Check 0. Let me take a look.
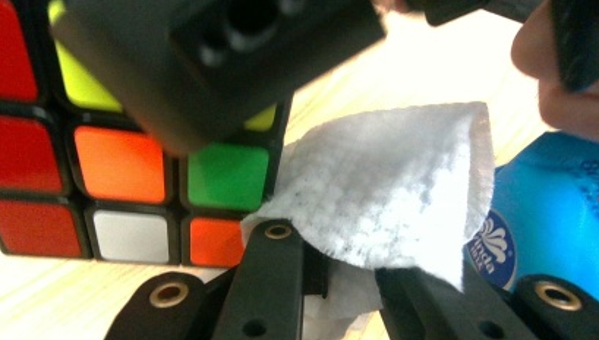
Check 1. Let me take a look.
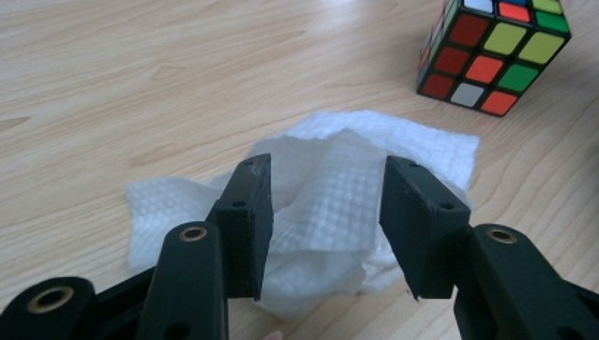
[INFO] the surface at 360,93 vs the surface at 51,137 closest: The surface at 51,137.
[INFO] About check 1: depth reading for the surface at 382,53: 226mm.
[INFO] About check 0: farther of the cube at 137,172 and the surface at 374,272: The surface at 374,272.
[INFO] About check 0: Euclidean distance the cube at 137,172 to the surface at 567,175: 138mm.
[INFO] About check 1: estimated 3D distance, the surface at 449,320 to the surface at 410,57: 174mm.
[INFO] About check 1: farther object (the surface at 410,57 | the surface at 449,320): The surface at 410,57.
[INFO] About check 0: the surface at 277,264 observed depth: 69mm.
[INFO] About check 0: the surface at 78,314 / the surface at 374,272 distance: 129mm.
